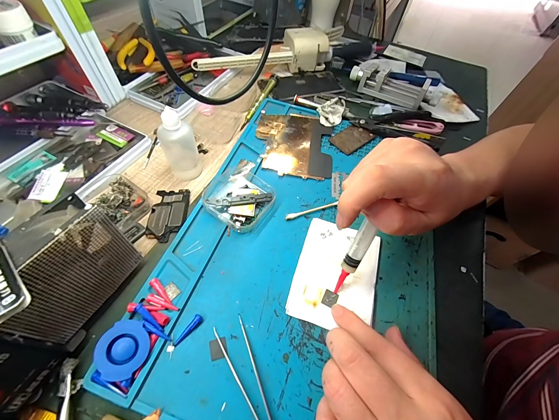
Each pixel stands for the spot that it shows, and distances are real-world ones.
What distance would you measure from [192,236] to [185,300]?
0.063 m

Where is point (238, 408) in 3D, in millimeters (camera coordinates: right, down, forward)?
(-29, 141, 176)

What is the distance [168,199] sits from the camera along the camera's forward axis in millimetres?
274

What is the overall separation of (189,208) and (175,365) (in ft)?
0.484

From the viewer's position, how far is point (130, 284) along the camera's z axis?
0.223 meters

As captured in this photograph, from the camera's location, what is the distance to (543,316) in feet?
3.227

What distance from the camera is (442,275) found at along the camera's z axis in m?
0.242

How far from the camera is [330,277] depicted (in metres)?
0.232

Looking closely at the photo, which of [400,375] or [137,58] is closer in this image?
[400,375]

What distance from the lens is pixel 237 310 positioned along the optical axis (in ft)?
0.694

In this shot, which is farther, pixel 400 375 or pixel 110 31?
pixel 110 31

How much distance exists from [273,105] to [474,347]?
0.363m

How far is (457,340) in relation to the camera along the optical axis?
0.210m

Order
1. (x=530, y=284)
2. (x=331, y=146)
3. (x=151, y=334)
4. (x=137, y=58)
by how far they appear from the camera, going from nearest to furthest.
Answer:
(x=151, y=334), (x=331, y=146), (x=137, y=58), (x=530, y=284)

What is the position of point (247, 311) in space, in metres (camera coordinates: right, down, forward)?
(-0.027, 0.087, 0.212)

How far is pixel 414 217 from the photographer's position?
0.176 m

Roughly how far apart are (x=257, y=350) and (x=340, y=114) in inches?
12.51

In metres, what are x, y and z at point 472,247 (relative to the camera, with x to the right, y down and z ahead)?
(0.207, 0.040, 0.265)

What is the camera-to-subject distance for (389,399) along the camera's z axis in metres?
0.139

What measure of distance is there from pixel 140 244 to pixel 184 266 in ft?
0.186

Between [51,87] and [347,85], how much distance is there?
44.5cm

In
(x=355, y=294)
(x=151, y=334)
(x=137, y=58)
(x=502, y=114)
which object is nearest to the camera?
(x=151, y=334)

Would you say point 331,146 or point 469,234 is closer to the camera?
point 469,234
